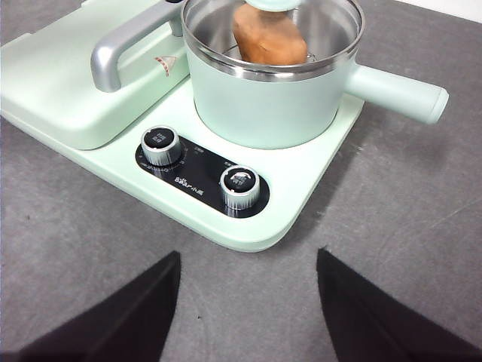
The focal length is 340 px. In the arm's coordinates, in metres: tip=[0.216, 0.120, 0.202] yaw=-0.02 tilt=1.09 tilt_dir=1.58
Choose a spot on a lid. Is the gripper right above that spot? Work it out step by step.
Lid: at (50, 94)
Where the gripper would land: below the picture
Gap right in the picture ≈ -0.189 m
Gap up in the picture ≈ 0.211 m
Picture right, in the arm's axes = (cos(yaw), sin(yaw)) = (cos(-0.02), sin(-0.02)) = (1.000, -0.020)
Picture up, in the arm's axes = (-sin(yaw), cos(yaw)) = (0.020, 1.000)
Move = gap right * picture right + gap up * picture up = -0.189 * (1.000, -0.020) + 0.211 * (0.020, 1.000) = (-0.185, 0.215) m
Goal = tip + move = (0.216, 0.120) + (-0.185, 0.215) = (0.031, 0.335) m
Distance to move = sqrt((-0.185)^2 + 0.215^2) = 0.284 m
Lined up (within 0.02 m)? 0.284 >= 0.02, so no
